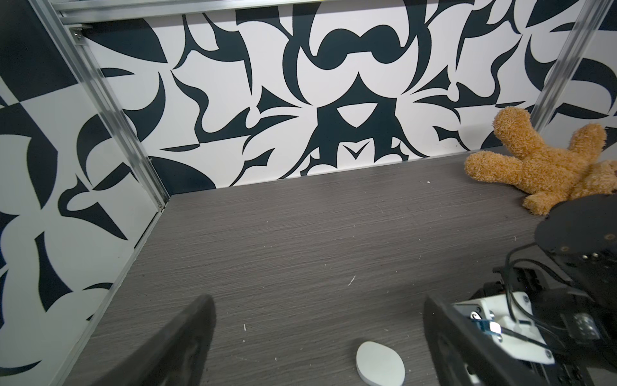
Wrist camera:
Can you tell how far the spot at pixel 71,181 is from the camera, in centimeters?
41 cm
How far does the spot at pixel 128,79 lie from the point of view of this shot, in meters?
0.49 m
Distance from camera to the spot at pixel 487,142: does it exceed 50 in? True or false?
False
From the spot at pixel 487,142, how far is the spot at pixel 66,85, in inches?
44 in
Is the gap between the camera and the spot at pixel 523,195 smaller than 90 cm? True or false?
True
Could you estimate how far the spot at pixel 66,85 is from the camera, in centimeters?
42 cm
